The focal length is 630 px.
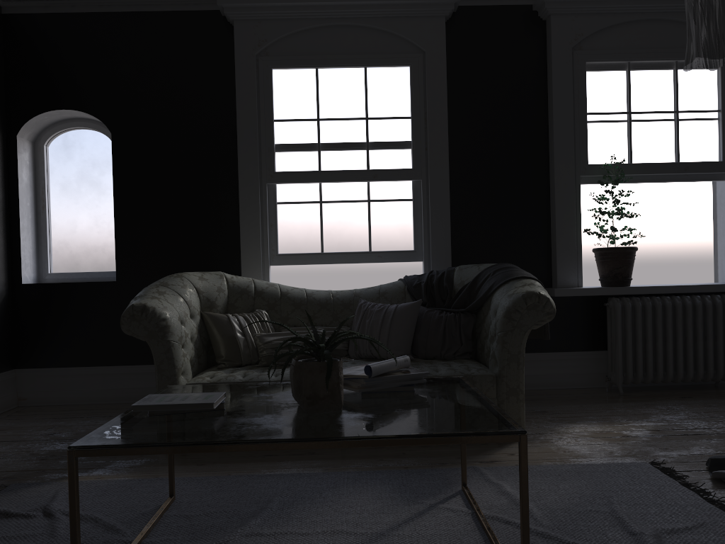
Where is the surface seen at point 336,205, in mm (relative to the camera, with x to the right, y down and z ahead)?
(-230, -702, 5596)

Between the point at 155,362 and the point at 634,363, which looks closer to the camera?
the point at 155,362

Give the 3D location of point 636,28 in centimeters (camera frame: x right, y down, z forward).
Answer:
(243, -227, 558)

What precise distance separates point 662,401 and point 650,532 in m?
2.81

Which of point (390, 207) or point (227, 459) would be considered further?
point (390, 207)

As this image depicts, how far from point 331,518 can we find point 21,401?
3987 millimetres

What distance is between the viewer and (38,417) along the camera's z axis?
5.06 m

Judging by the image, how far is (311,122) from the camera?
5525mm

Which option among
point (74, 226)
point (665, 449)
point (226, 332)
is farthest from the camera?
point (74, 226)

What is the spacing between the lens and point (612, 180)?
5627 millimetres

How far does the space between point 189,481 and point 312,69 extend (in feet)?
12.1

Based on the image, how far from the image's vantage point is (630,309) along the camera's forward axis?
5309 mm

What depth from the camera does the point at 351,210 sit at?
221 inches

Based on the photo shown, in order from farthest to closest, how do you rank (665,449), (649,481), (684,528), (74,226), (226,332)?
(74,226), (226,332), (665,449), (649,481), (684,528)

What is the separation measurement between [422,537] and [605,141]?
14.0 ft

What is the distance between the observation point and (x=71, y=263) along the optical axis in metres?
5.91

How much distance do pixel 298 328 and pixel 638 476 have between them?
2.57 m

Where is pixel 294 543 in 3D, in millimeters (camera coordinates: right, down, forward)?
(-274, 1038, 2517)

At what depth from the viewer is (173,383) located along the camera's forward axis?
156 inches

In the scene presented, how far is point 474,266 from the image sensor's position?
4.84m

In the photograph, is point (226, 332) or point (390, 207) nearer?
point (226, 332)

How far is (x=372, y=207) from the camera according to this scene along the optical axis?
5605 millimetres

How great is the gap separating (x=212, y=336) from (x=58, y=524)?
190 cm
